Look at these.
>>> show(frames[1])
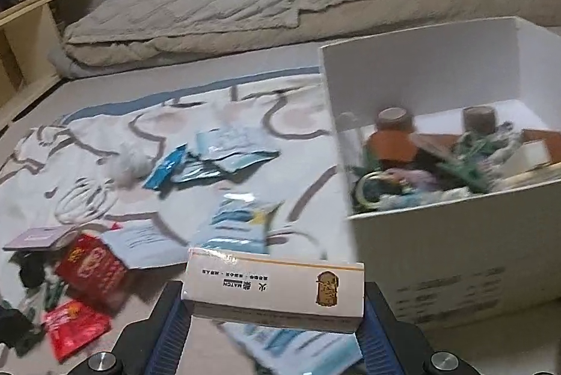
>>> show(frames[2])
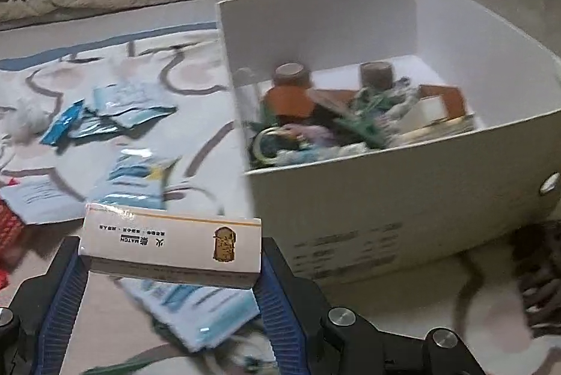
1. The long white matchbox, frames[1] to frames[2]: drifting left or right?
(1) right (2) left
(2)
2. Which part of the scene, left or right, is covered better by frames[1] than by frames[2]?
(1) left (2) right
(1)
